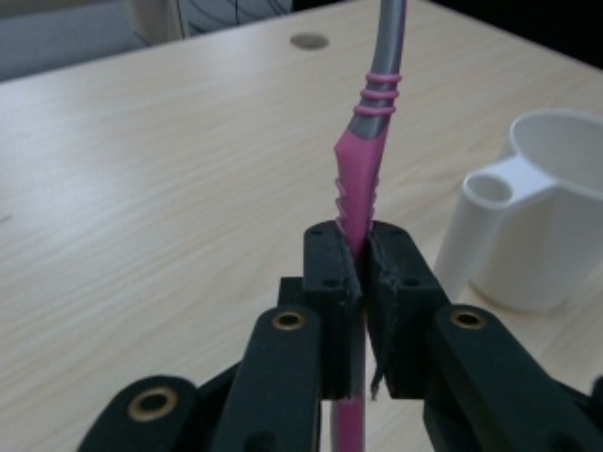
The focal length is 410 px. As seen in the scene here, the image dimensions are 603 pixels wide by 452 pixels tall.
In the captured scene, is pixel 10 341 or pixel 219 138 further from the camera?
pixel 219 138

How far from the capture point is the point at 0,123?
1.177ft

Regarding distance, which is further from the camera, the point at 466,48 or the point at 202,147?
the point at 466,48

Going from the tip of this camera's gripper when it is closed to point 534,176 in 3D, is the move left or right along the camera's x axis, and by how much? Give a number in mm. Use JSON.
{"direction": "right", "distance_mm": 90}

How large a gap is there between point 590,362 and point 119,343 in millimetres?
262

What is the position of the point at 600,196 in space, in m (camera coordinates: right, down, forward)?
(0.130, -0.013, 0.171)

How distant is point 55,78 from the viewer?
0.417 metres

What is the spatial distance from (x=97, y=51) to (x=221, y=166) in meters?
1.901

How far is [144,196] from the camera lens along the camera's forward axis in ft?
0.991

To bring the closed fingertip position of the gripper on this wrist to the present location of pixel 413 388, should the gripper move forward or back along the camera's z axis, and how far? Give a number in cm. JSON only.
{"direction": "back", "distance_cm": 3.5}

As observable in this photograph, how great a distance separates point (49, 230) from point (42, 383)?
0.355 ft

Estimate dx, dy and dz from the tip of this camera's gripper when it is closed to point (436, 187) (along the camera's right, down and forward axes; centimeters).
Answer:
(9.3, -3.8, 20.9)

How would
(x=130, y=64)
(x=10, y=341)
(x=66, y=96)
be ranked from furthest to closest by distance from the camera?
(x=130, y=64) > (x=66, y=96) > (x=10, y=341)

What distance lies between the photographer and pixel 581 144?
224 millimetres

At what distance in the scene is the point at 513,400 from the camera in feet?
0.168

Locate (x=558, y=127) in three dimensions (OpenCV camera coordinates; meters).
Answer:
(0.145, -0.056, 0.222)

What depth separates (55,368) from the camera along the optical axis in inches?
8.39

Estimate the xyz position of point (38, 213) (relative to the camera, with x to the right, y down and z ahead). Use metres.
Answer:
(-0.179, -0.008, 0.286)

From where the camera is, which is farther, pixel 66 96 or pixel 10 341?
pixel 66 96

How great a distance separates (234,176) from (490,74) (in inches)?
13.28

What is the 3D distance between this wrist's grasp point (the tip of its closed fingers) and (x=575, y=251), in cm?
14.8

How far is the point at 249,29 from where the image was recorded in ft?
1.714

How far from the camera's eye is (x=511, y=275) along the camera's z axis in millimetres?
222

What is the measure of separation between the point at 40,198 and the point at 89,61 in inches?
71.42

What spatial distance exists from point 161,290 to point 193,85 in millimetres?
249

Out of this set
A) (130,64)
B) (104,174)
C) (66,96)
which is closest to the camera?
(104,174)

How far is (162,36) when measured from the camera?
68.37 inches
